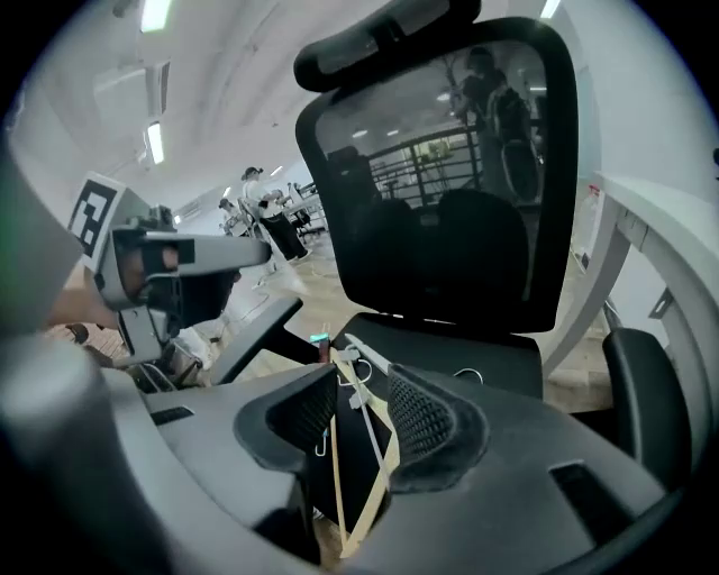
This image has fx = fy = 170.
Estimate the real-world distance between the spot at pixel (407, 169) and the spot at pixel (329, 279). Answer in inches.
=> 62.0
Please determine how far apart the spot at pixel (311, 282) and the spot at pixel (382, 326) are. Answer in inches.
=> 61.1
How much further from the lens than the spot at pixel (385, 137) is the spot at pixel (382, 326), in inches?
=> 8.4
What's the depth of the spot at pixel (311, 282) in this frame, in inches?
=> 73.9
